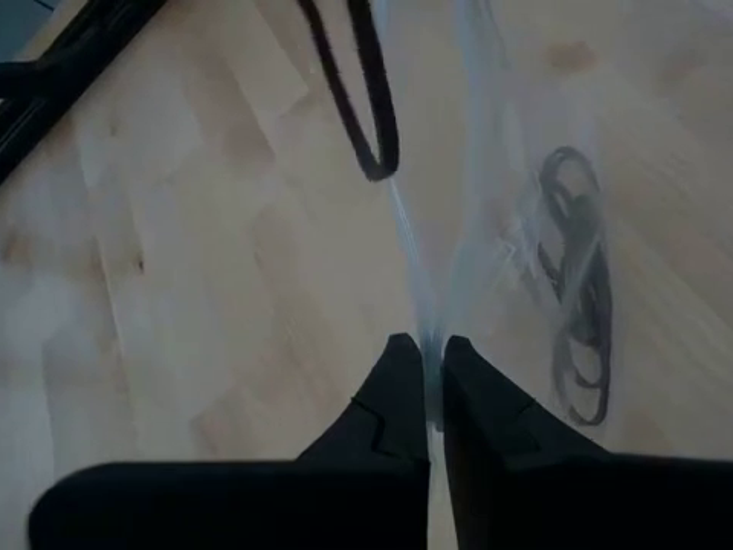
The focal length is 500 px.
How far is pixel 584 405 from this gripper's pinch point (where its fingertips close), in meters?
0.12

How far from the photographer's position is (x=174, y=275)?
1.132 ft

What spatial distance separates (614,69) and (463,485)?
22.8cm

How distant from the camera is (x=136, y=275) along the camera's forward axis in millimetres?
366

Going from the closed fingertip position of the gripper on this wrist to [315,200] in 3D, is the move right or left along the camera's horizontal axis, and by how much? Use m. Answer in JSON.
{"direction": "left", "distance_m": 0.043}

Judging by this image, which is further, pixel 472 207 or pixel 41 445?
pixel 41 445

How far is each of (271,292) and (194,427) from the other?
93mm

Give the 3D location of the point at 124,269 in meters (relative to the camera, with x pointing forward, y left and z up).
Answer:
(0.375, 0.182, 0.004)

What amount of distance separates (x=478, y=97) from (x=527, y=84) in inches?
1.02

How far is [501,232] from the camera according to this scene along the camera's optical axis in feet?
0.79

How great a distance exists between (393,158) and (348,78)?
7.2 cm

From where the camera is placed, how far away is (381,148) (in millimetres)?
287

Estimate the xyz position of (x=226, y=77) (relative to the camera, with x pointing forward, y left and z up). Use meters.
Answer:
(0.379, 0.106, 0.151)

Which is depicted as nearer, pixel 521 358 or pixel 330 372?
pixel 521 358

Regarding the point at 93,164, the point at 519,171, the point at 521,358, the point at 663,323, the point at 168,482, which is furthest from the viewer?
the point at 93,164

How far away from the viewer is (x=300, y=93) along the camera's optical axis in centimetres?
33.3

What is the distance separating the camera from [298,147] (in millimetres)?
320

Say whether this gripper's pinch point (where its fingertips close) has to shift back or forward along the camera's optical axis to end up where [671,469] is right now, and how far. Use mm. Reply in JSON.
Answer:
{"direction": "back", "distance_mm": 75}

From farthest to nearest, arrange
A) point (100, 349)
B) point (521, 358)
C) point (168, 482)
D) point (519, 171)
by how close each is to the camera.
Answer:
point (100, 349)
point (519, 171)
point (521, 358)
point (168, 482)

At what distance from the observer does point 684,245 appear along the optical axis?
0.20 metres

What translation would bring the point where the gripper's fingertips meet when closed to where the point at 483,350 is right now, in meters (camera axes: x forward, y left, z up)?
(0.119, -0.042, -0.016)

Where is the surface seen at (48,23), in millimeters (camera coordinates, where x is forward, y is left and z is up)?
(560, 359, 283)

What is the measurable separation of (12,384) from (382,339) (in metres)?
0.34

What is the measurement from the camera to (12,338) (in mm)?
428

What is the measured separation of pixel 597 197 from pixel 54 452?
39.1 centimetres

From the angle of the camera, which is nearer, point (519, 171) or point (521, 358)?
point (521, 358)

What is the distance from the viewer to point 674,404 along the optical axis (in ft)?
0.60
